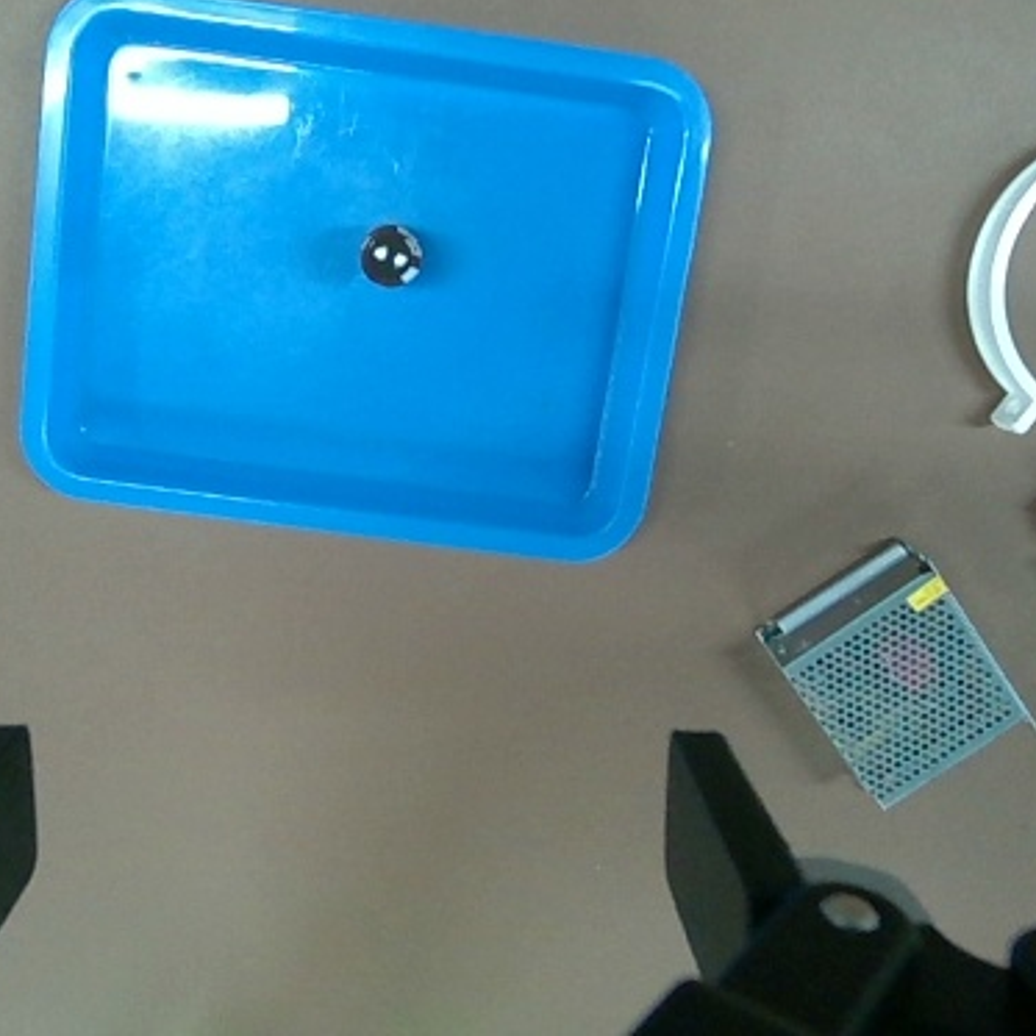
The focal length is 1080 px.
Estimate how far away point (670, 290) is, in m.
0.560
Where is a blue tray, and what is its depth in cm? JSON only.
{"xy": [226, 368], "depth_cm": 59.0}
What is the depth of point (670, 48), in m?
0.565
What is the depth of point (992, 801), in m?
0.651
